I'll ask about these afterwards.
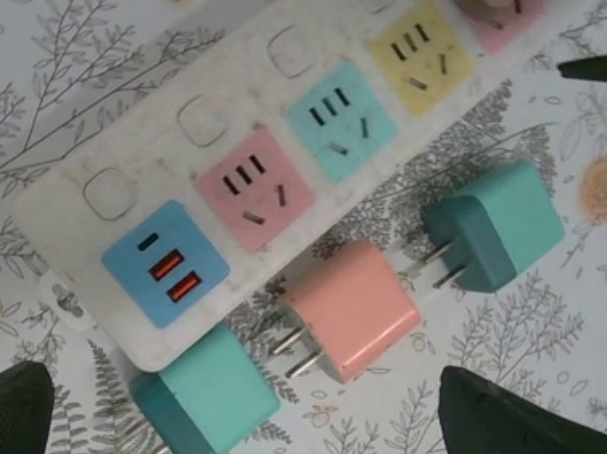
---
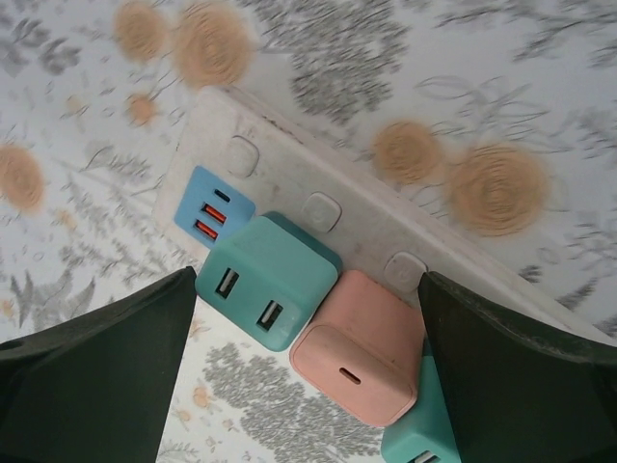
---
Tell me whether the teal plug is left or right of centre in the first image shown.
right
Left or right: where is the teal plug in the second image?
right
